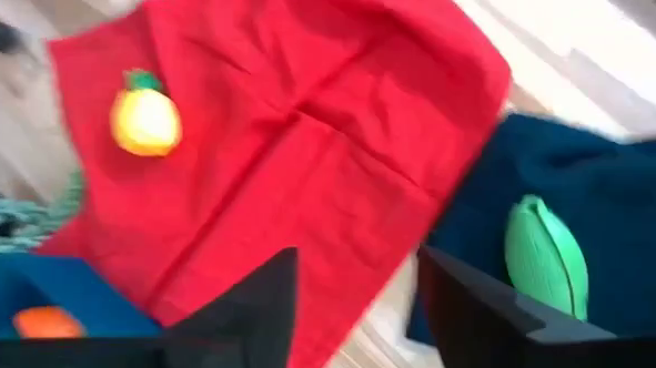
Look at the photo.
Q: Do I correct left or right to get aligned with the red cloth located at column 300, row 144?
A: left
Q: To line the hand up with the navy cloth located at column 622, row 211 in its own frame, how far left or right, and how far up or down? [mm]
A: right by 207; down by 45
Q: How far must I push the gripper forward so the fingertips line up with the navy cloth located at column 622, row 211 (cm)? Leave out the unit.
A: 14.9
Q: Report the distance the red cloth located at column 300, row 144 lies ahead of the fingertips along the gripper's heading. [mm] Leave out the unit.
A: 207
